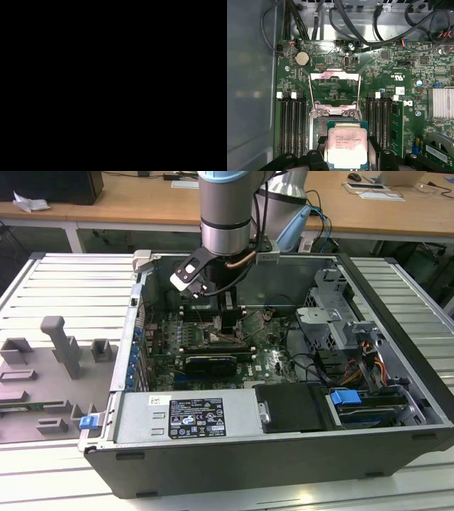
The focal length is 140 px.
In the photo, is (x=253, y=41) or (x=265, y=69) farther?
(x=265, y=69)

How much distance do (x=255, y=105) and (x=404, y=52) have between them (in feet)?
0.705

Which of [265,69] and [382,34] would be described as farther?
[382,34]

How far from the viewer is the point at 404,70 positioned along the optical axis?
0.209 m

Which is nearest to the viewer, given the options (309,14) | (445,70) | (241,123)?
(241,123)

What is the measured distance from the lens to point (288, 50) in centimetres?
21.3

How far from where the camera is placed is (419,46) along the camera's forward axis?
21.0cm

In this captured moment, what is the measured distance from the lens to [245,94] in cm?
14.7

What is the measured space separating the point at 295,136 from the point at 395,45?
0.652ft

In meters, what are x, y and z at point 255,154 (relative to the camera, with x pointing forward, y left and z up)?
(0.168, 0.101, -0.081)

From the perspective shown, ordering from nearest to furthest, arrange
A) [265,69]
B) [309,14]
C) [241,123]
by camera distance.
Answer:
[241,123], [265,69], [309,14]

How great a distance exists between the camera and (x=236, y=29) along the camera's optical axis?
0.131 meters

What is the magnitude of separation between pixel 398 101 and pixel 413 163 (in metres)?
0.089

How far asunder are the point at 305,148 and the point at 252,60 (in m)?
0.137

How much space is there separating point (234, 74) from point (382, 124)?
7.34 inches

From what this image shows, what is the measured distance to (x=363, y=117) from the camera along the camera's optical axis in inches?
8.04

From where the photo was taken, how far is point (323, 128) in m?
0.203

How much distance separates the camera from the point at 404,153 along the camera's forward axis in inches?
7.59

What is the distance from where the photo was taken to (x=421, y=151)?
0.184 metres

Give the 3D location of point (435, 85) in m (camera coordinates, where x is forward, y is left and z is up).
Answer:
(0.202, -0.139, 0.003)

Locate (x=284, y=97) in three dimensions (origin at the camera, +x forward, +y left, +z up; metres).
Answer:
(0.195, 0.076, -0.014)

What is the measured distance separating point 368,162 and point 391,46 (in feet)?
0.531
